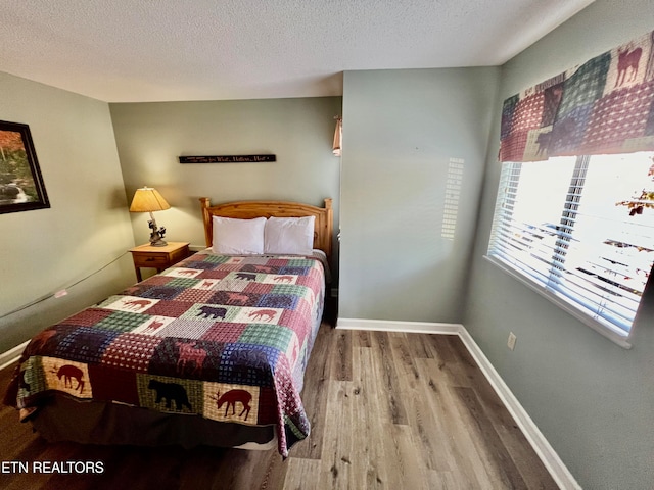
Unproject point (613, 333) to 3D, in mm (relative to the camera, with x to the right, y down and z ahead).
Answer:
(1167, 360, 1053)

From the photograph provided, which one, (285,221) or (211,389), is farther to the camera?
(285,221)

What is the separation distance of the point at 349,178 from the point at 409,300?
125cm

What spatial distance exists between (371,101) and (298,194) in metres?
1.22

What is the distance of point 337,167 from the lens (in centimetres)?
279

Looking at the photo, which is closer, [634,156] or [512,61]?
[634,156]

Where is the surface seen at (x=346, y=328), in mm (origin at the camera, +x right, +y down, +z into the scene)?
(195, 814, 2527)

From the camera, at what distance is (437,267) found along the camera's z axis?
2328 millimetres

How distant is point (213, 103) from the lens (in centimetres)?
278

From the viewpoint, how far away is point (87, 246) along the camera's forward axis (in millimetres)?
2721

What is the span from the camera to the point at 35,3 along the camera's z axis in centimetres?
121

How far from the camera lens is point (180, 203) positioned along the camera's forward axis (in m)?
3.09

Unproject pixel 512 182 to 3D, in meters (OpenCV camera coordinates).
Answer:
(1.31, -0.44, 1.82)

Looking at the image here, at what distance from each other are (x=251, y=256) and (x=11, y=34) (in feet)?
6.68

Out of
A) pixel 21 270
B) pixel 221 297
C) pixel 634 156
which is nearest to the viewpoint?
pixel 634 156

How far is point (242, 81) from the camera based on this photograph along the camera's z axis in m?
2.21

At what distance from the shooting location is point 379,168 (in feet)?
7.09

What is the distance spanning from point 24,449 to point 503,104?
11.8 feet

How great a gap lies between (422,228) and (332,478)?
1809mm

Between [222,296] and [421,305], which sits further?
[421,305]

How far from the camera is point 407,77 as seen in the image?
2008 mm

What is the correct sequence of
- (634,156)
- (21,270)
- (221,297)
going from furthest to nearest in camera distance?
(21,270)
(221,297)
(634,156)

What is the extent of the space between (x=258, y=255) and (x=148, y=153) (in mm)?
1808
